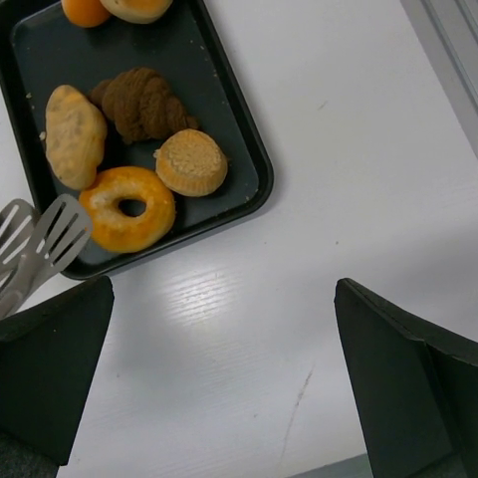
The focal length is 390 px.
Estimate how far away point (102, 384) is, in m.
0.392
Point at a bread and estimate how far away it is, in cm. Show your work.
Position in the image: (191, 166)
Edge pixels: (167, 140), (216, 189)
Size in the image = √((216 − 167)² + (189 − 140)²) = 69 px
Physical size ≈ 6.5 cm
Depth = focal length × physical size ÷ size in the image = 390 × 6.5 ÷ 69 = 36.7 cm
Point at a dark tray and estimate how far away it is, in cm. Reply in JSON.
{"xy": [41, 52], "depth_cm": 44.8}
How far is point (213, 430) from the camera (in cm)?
37.0
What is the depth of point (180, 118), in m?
0.383
